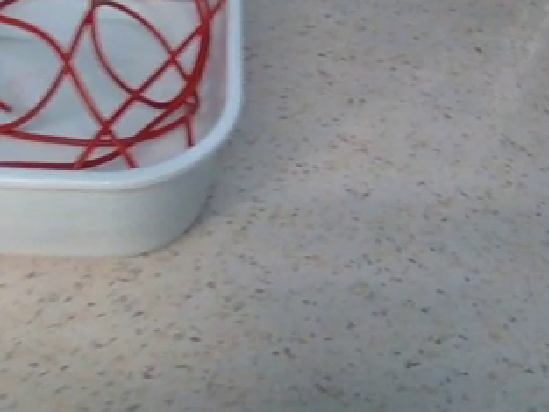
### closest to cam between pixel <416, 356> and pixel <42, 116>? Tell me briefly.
Of pixel <416, 356> and pixel <42, 116>, the lower depth value goes to pixel <416, 356>.

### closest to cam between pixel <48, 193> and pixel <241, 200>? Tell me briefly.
Of pixel <48, 193> and pixel <241, 200>, the lower depth value goes to pixel <48, 193>.

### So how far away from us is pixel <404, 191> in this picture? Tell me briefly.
The distance between the lens and pixel <404, 191> is 0.325 meters.

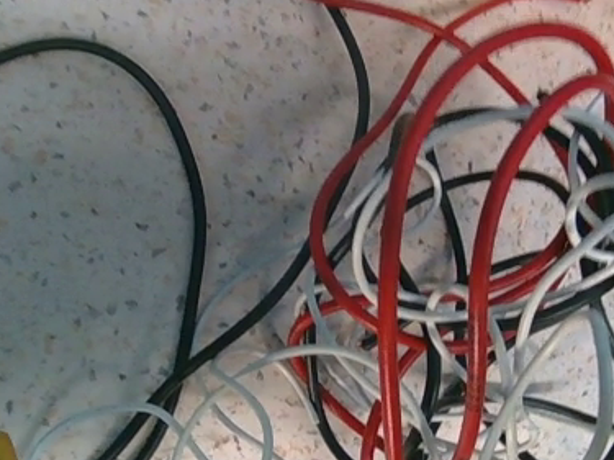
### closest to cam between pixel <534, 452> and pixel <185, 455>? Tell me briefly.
Of pixel <534, 452> and pixel <185, 455>, the lower depth value goes to pixel <185, 455>.

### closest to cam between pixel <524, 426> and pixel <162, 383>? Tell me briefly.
Of pixel <524, 426> and pixel <162, 383>, the lower depth value goes to pixel <162, 383>.

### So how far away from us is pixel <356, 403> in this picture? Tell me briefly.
The distance between the lens and pixel <356, 403> is 0.178 meters.

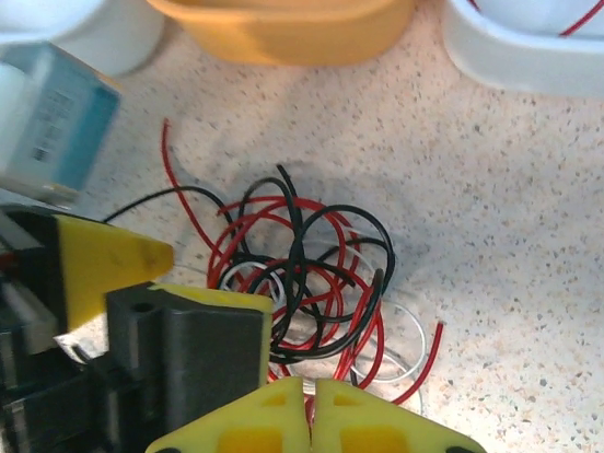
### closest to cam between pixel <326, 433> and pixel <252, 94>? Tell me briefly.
Of pixel <326, 433> and pixel <252, 94>, the lower depth value goes to pixel <326, 433>.

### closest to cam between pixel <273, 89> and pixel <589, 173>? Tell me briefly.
Of pixel <273, 89> and pixel <589, 173>, the lower depth value goes to pixel <589, 173>.

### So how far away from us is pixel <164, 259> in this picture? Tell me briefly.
The distance between the lens and pixel <164, 259> is 0.234 meters.

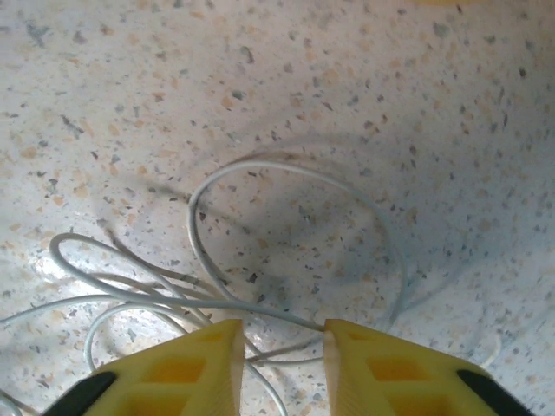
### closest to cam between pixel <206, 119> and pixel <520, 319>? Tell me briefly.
Of pixel <206, 119> and pixel <520, 319>, the lower depth value goes to pixel <206, 119>.

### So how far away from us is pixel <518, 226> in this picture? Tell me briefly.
The distance between the lens and pixel <518, 226> is 0.105 meters.

